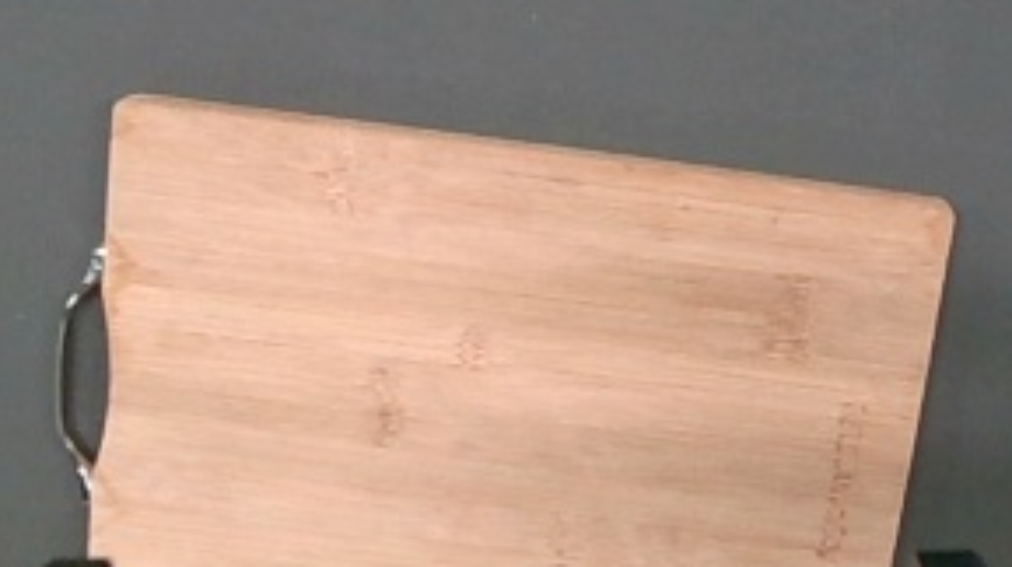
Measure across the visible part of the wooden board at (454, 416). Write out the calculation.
Physical span ≈ 32.4 cm
Opposite edges: (112, 372), (904, 475)
Apparent span = √((904 − 112)² + (475 − 372)²) = 799 px
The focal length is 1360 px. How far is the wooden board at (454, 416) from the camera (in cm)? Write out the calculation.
Distance = focal length × physical span / apparent span = 1360 × 32.4 / 799 = 55.1 cm
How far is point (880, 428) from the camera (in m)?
0.54
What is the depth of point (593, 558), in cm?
55.9
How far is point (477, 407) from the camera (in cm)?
54.9
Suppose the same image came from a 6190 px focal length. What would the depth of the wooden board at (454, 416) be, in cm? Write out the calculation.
Distance = focal length × physical span / apparent span = 6190 × 32.4 / 799 = 251.0 cm
